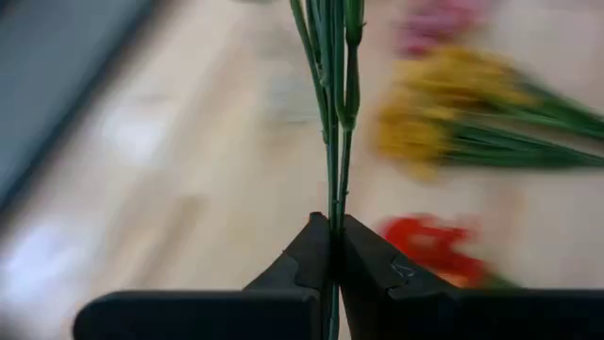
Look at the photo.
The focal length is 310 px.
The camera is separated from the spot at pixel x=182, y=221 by 0.32 m.
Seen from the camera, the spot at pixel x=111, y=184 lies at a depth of 0.35 m.
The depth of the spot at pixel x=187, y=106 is 0.37 m.
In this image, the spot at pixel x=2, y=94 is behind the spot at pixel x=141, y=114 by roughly 0.06 m.
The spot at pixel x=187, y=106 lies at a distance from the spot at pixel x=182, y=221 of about 0.14 m.
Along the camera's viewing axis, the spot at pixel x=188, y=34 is 0.41 m out.
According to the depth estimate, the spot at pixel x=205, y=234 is 0.31 m from the camera.
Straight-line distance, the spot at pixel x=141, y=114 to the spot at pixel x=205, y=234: 0.18 m.
